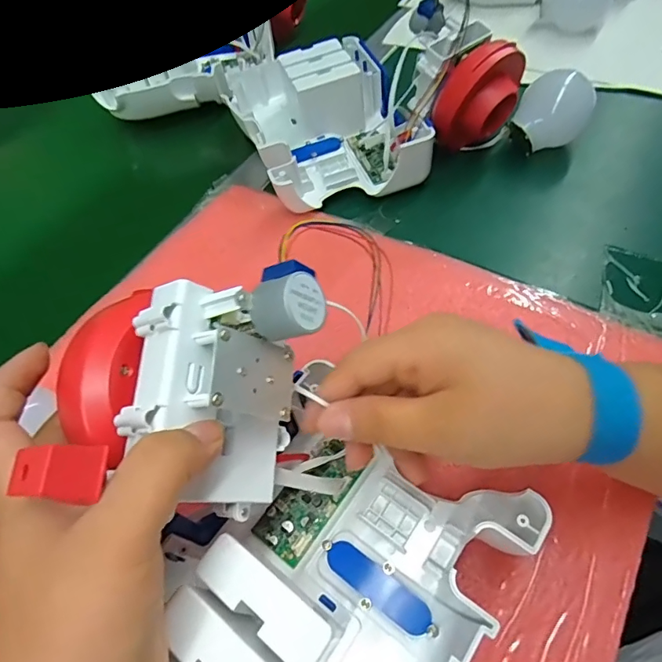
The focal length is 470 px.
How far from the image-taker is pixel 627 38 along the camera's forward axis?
2.409 feet

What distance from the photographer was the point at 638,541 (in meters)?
0.23

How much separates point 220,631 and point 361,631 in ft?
0.23

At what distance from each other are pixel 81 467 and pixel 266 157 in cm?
32.1

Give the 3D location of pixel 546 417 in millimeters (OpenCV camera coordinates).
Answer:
(80, 32, 176)

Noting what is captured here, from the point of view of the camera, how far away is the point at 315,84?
0.41 metres

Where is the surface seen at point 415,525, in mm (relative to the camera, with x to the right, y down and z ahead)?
(43, 99, 239)

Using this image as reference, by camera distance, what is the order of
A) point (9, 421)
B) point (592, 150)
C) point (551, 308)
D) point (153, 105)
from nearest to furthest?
point (9, 421) < point (551, 308) < point (592, 150) < point (153, 105)

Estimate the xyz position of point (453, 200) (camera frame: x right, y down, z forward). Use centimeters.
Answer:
(11.0, -11.7, 42.3)

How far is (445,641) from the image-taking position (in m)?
0.21

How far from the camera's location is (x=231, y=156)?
0.53 m

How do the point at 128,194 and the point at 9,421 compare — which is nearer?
the point at 9,421

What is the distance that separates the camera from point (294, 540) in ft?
0.80

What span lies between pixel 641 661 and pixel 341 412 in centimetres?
26.5

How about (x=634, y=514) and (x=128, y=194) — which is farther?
(x=128, y=194)

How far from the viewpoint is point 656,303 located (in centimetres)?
32.7

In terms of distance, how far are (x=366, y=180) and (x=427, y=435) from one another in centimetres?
28.3

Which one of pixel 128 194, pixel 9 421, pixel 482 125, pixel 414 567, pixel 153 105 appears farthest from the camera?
pixel 128 194

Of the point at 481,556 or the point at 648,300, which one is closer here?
the point at 481,556

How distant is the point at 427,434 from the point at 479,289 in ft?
0.58

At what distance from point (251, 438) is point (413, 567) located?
10.7 centimetres

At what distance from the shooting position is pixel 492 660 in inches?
8.50

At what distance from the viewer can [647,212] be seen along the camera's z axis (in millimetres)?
418
